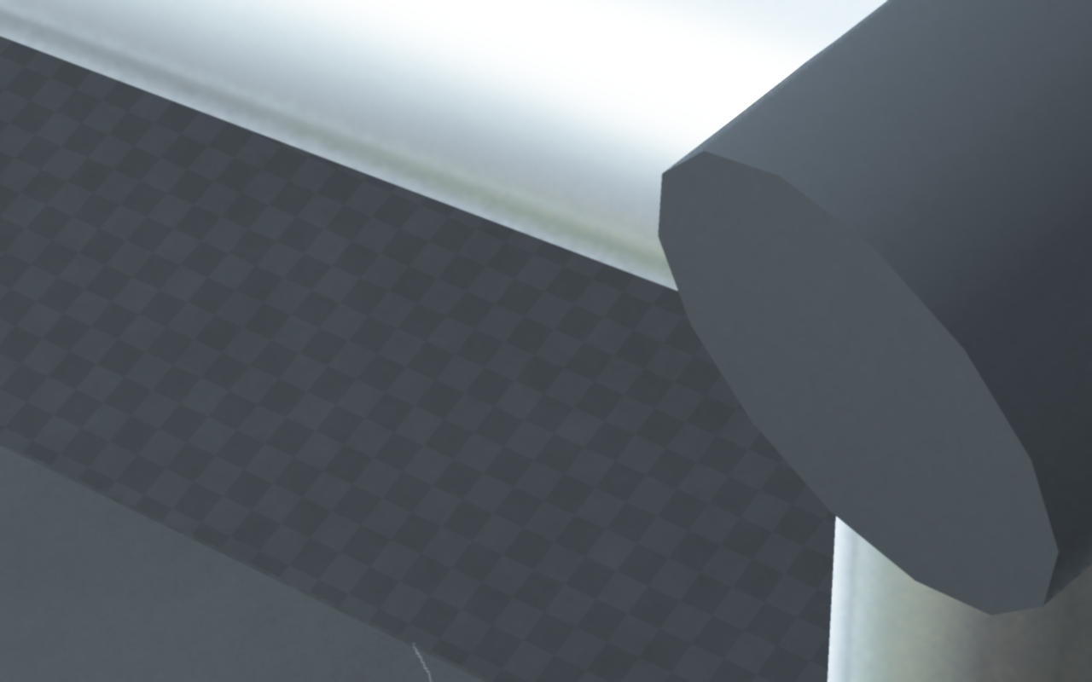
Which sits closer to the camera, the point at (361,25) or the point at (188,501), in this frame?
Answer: The point at (361,25).
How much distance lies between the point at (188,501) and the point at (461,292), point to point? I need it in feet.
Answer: Close to 0.6 feet.
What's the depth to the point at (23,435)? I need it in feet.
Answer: Around 7.3 feet.
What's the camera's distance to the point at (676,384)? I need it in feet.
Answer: Depth: 7.2 feet.
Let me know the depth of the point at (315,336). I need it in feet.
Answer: It's 7.4 feet away.
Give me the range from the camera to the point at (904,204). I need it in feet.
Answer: Depth: 1.6 feet.
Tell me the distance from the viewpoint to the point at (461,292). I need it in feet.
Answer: Close to 7.4 feet.
